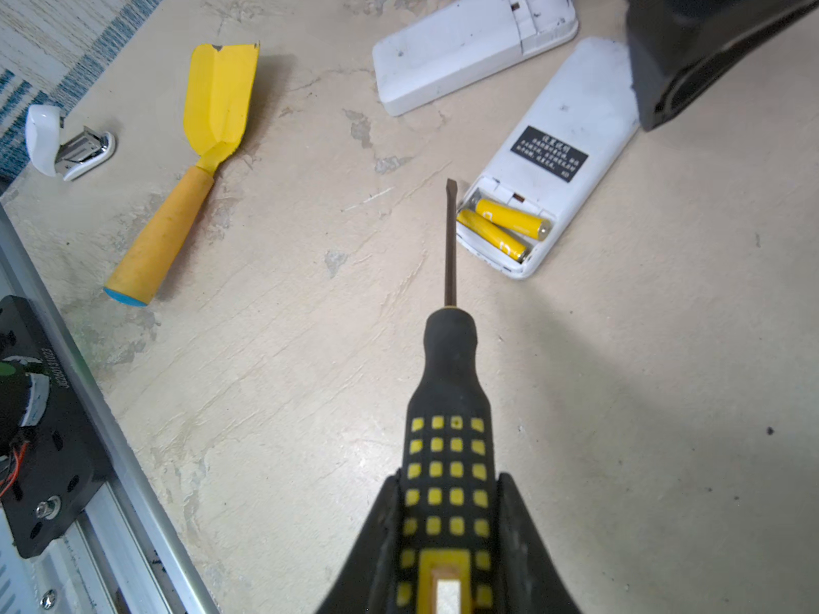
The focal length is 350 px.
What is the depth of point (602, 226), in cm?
18.3
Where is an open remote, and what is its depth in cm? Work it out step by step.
Location: (570, 117)
Edge pixels: (516, 125), (597, 184)
Size in pixels = sqrt((597 - 516)^2 + (184 - 125)^2) = 100 px
True size: about 5.4 cm
Distance from the camera = focal length * true size / size in pixels = 350 * 5.4 / 100 = 18.9 cm
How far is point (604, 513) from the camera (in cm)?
15.2
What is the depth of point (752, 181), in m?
0.168
